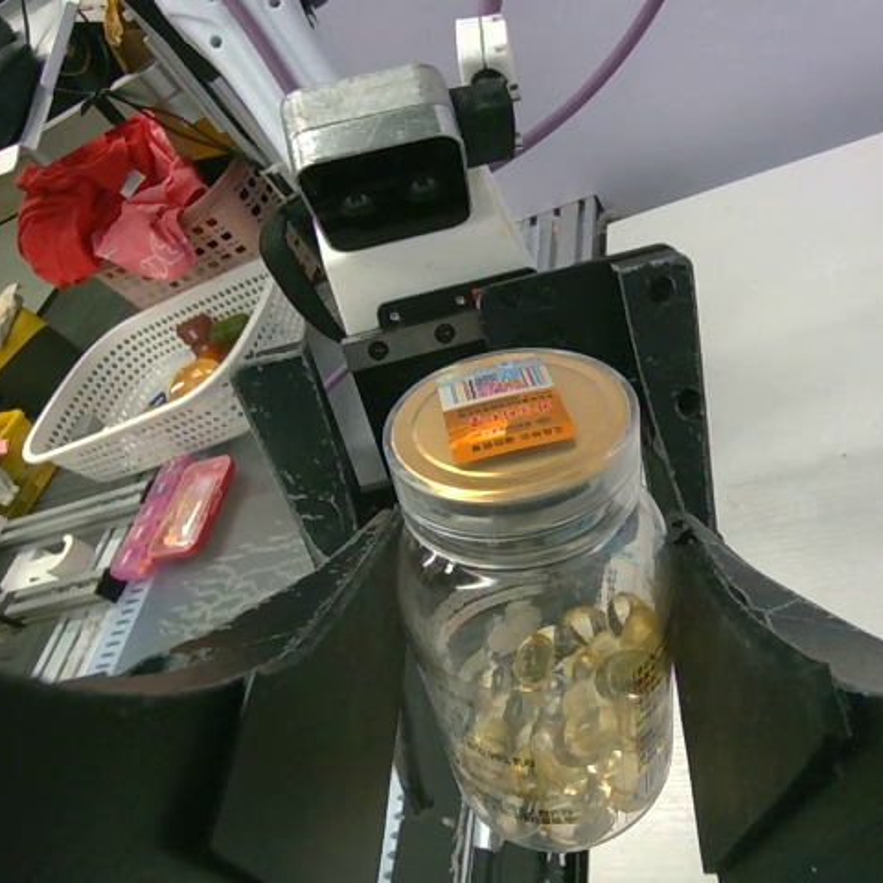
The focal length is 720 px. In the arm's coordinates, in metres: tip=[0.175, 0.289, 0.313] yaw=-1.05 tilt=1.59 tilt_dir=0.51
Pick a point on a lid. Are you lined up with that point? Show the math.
Lid: pixel (549, 477)
Spot straight below the gripper: (543, 525)
Offset right in the image ~ 0.018 m
Offset up in the image ~ -0.019 m (as if seen from straight overhead; perspective puts the point's pixel above the landing spot)
Image right, in the arm's axes = (cos(yaw), sin(yaw)) = (cos(-1.05), sin(-1.05)) = (0.498, -0.867)
Image up, in the arm's axes = (-sin(yaw), cos(yaw)) = (0.867, 0.498)
Move = offset right * image right + offset up * image up = 0.018 * (0.498, -0.867) + (-0.019) * (0.867, 0.498) = (-0.008, -0.025) m
New position = tip + move = (0.175, 0.289) + (-0.008, -0.025) = (0.167, 0.264) m
Distance to move = sqrt((-0.008)**2 + (-0.025)**2) = 0.026 m
Lined up (within 0.02 m)? 0.026 >= 0.02, so no
